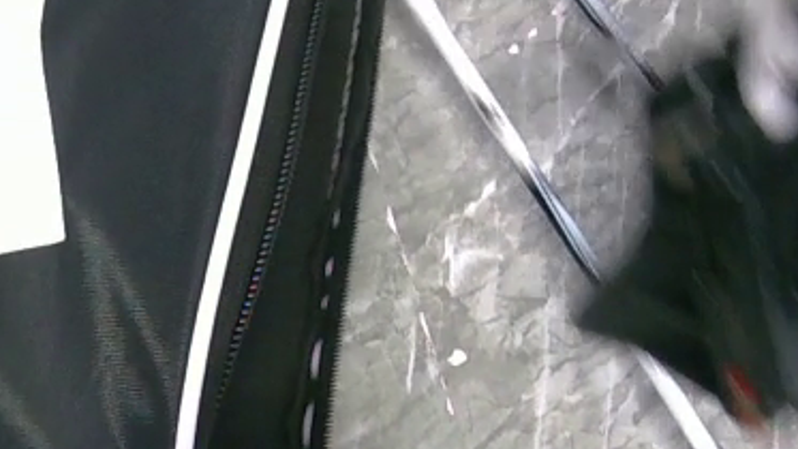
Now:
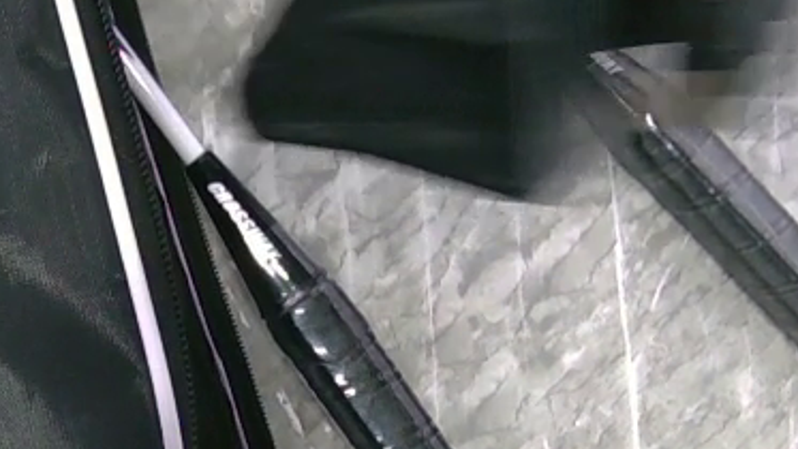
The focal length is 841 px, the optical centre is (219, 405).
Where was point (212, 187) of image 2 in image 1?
hidden
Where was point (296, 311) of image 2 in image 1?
moved
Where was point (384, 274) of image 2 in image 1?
[572, 393]
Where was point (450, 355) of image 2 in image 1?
out of view
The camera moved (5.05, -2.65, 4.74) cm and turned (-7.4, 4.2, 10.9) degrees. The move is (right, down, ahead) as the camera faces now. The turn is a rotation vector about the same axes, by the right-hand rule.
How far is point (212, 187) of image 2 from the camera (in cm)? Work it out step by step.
Match in image 1: hidden, so can't triangulate
Depth by eye ≈ 24.2 cm
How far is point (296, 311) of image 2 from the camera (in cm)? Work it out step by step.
Match in image 1: it moved, so can't triangulate
Depth by eye ≈ 24.1 cm
